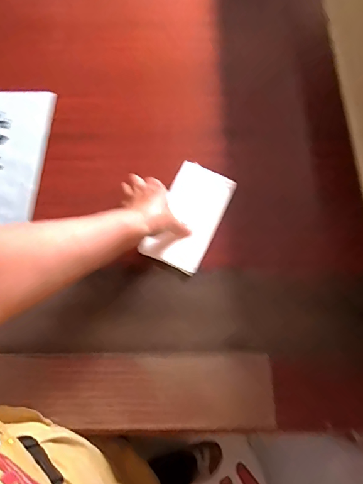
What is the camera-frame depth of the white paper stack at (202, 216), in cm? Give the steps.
Opposite edges: (211, 171), (164, 264)
Real span across the view ≈ 16.6 cm
Span in the image = √((211 - 164)² + (264 - 171)²) = 104 px
Focal length ≈ 360 px
Depth = focal length · real span / span in the image = 360 · 16.6 / 104 = 57.5 cm
